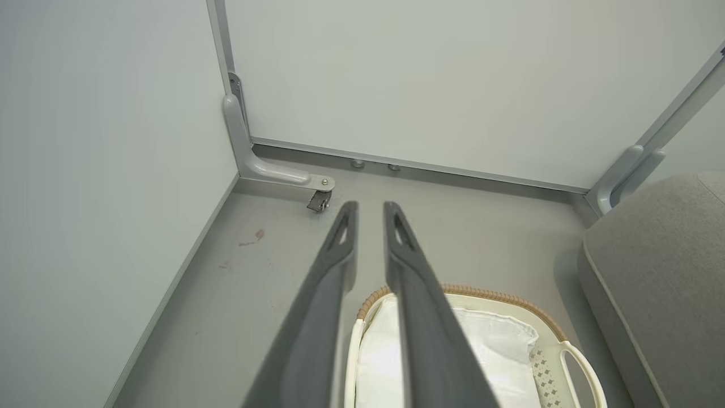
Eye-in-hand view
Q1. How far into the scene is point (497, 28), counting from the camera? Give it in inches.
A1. 19.8 in

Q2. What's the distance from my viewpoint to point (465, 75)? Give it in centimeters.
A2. 56.6 cm

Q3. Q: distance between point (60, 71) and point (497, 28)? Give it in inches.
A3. 24.0 in

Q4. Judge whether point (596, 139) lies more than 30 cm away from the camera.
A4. yes

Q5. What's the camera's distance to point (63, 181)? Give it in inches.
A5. 9.0 in

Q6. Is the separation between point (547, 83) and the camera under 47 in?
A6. yes

